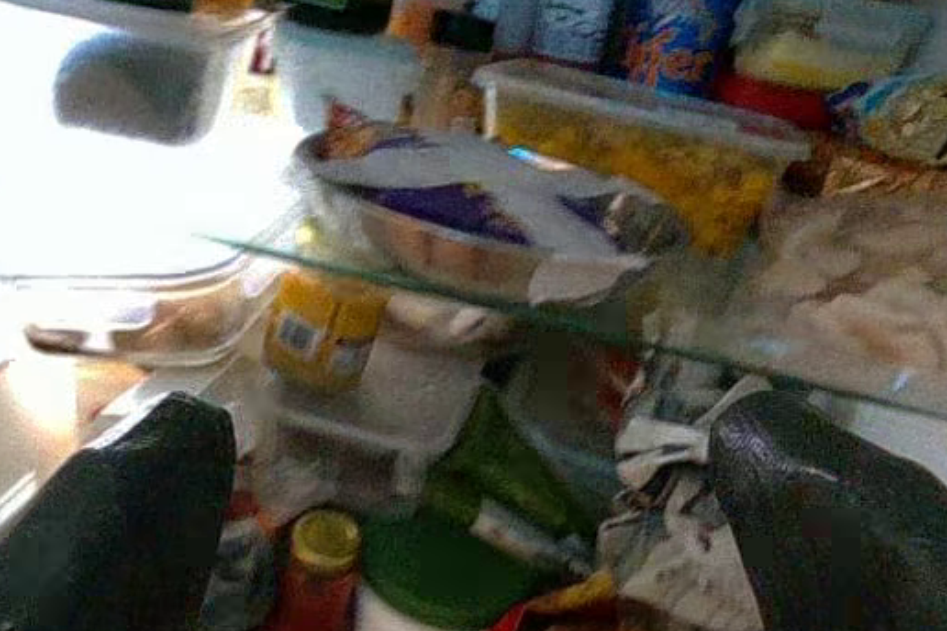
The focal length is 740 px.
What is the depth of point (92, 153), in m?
0.342
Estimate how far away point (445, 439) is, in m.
0.407
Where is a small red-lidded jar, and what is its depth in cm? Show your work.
Pixel: (312, 591)
Edge pixels: (279, 583), (356, 599)
Apparent size = √((356 − 279)² + (599 − 583)²) = 79 px
True size ≈ 4.3 cm
Depth = focal length × true size / apparent size = 740 × 4.3 / 79 = 40.3 cm
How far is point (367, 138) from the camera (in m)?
0.309
